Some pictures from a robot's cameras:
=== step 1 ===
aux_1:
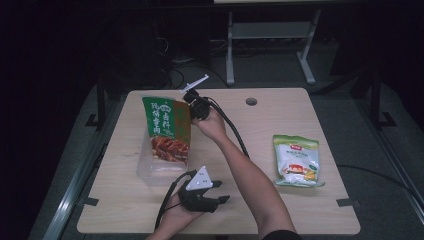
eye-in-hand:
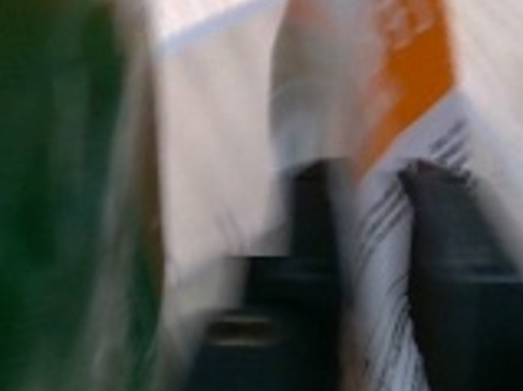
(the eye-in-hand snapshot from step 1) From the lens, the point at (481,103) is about 27.4 cm away.
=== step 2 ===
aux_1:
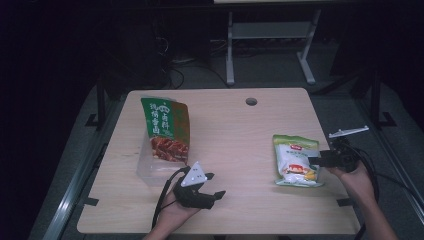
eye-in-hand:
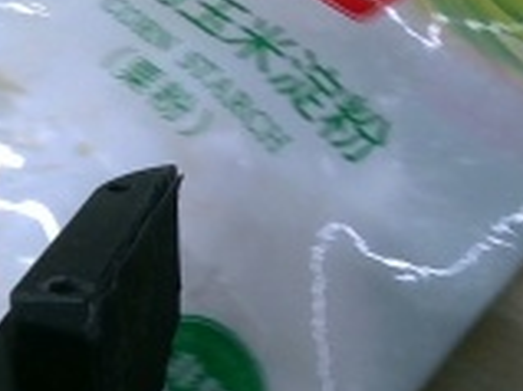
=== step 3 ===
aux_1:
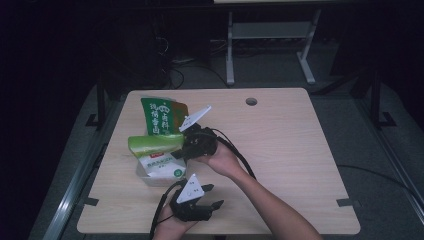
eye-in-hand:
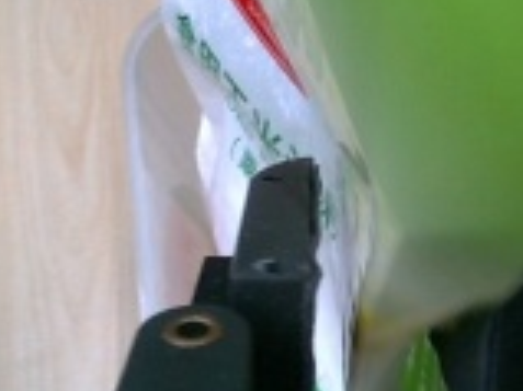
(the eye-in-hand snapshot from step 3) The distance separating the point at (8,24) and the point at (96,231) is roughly 14.5 cm.
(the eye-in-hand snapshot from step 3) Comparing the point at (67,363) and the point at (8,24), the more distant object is the point at (8,24).
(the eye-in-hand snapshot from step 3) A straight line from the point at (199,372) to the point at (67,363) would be 21.4 cm long.
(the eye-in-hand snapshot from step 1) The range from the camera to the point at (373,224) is 9.1 cm.
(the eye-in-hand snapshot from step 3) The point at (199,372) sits 6.4 cm from the camera.
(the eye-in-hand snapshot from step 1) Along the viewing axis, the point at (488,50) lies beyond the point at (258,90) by 7.1 cm.
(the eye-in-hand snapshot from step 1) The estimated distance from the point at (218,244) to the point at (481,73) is 12.5 cm.
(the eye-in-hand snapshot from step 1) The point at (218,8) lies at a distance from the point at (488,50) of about 13.0 cm.
